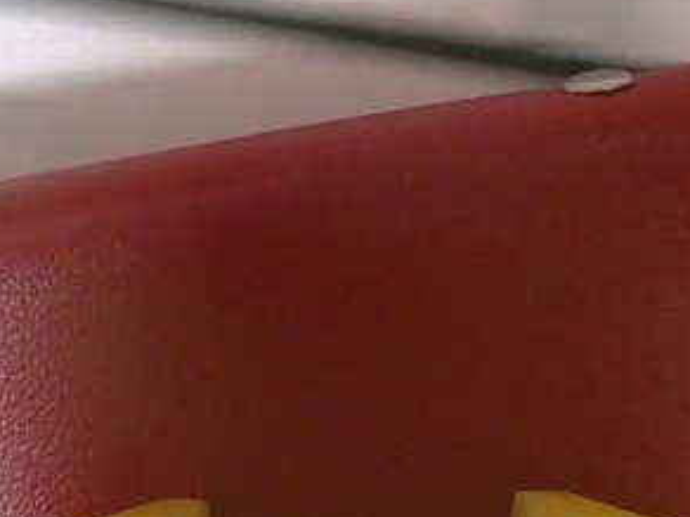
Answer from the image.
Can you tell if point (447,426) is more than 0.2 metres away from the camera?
No.
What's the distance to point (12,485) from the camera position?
0.088 metres.
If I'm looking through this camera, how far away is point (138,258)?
0.084 metres.
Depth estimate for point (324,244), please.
0.084 metres.
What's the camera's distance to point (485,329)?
0.086 metres.
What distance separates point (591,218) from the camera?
0.084 metres.
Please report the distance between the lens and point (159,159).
0.087 metres.
